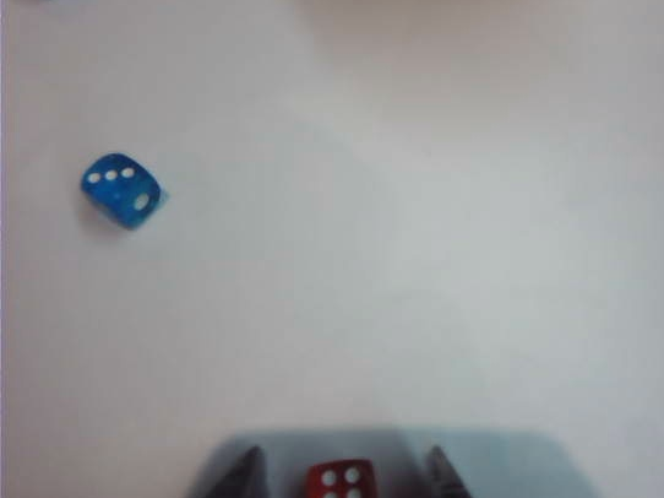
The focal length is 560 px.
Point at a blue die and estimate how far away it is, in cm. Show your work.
Position in the image: (115, 182)
Opposite edges: (101, 209), (142, 167)
Size in the image = √((142 − 101)² + (209 − 167)²) = 59 px
Actual size ≈ 1.2 cm
Distance from the camera = focal length × actual size ÷ size in the image = 560 × 1.2 ÷ 59 = 11.4 cm
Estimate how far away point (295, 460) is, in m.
0.107
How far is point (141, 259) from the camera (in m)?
0.123
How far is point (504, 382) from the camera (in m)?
0.116
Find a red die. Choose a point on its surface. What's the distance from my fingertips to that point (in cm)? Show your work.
Where the fingertips would meet: at (346, 446), depth ≈ 9.6 cm
Red die: at (341, 487), depth ≈ 9.7 cm
Ahead = object depth − fingertip depth = 9.7 − 9.6 = 0.1 cm
Right of the fingertips ≈ -0.1 cm
Down from the fingertips ≈ 0.8 cm
Total distance = √(ahead² + right² + down²) = √(0.1² + (-0.1)² + 0.8²) = 0.8 cm
